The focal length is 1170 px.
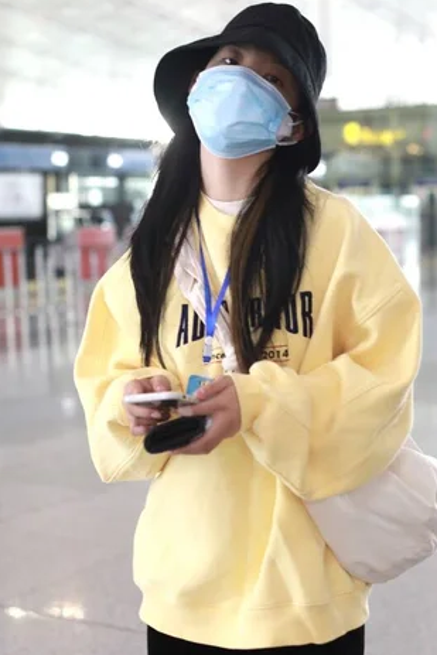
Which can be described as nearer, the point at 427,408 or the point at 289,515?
the point at 289,515

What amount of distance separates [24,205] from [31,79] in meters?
36.4

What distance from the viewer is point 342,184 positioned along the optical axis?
131ft

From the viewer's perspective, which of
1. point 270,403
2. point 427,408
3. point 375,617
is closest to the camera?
point 270,403

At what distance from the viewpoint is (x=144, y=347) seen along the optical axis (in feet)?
6.70

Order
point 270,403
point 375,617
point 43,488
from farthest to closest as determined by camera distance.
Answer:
point 43,488 → point 375,617 → point 270,403

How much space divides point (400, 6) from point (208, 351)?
44.7 metres

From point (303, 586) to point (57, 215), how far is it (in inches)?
911

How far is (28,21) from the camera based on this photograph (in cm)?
4538

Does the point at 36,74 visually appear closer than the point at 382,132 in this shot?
No

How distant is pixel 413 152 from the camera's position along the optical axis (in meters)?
41.0

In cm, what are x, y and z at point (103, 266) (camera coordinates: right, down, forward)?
(-229, -122, 2343)

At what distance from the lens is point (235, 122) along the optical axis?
195 cm

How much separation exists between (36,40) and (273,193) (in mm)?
49306

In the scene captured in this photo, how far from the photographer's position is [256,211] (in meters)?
1.98

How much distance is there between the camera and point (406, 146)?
4084 centimetres

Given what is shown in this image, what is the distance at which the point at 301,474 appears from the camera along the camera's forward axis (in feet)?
6.04

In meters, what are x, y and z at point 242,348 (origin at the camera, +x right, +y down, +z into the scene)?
(0.04, 0.04, 1.92)

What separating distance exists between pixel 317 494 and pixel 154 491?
32cm

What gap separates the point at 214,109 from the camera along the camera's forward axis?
196 cm

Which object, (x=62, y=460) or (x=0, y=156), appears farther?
(x=0, y=156)

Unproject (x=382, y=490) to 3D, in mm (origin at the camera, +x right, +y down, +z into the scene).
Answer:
(275, 272, 1941)

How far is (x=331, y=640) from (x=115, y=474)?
1.54 ft
